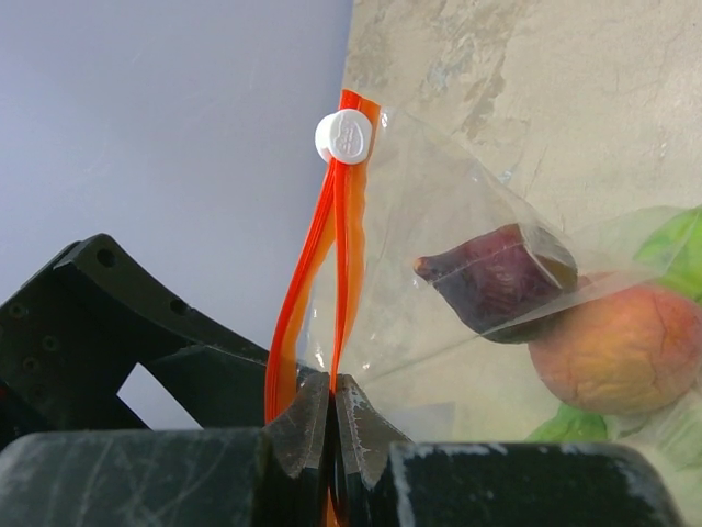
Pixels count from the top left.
Operator: Depth of the surface at (350, 82) from the viewer? Use mm. Tell me briefly.
Robot: Estimated at 652 millimeters.
Operator: Relative to the camera, is the surface at (681, 181) farther off than the surface at (125, 147)?
Robot: nope
Operator: Tell me the distance from the camera to the surface at (38, 180). Use mm. Tell me briefly.
Robot: About 529 millimeters from the camera.
